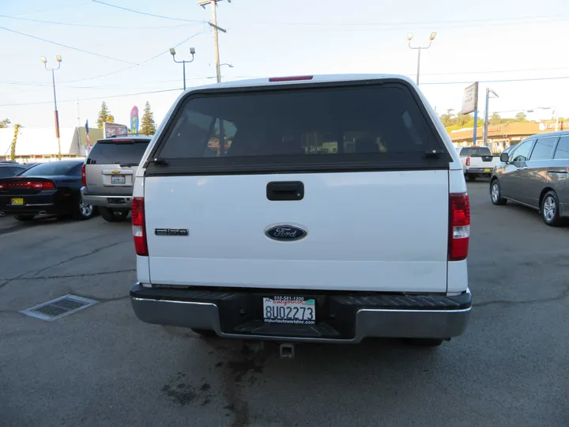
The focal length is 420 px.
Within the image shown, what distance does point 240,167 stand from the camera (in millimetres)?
2592

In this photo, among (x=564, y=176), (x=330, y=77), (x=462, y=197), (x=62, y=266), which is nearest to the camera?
(x=462, y=197)

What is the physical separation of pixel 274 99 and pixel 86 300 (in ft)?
11.1

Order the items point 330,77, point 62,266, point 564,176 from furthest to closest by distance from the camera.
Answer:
1. point 564,176
2. point 62,266
3. point 330,77

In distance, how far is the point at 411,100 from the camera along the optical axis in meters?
2.72

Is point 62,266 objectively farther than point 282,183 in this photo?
Yes

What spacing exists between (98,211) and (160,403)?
962 cm

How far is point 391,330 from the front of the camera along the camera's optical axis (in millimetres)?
2479

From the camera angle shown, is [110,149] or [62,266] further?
[110,149]

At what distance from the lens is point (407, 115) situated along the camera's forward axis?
2715 mm

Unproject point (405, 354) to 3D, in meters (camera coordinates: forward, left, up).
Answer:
(3.38, -0.98, -1.13)

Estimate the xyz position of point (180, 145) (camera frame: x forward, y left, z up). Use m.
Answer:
(2.88, 0.71, 0.47)

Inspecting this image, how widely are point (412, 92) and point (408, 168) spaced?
62 centimetres

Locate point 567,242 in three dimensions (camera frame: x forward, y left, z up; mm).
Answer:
(6953, -4675, -477)

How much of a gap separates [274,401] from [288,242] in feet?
3.60

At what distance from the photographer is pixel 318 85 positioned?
283 cm

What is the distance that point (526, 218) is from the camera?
30.4 feet

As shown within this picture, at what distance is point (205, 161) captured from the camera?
8.89ft

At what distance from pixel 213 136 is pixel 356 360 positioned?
2.03 m

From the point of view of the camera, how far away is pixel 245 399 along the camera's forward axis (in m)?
2.81

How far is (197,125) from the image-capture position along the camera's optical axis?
9.73ft

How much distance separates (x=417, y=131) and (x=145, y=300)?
2.07 meters
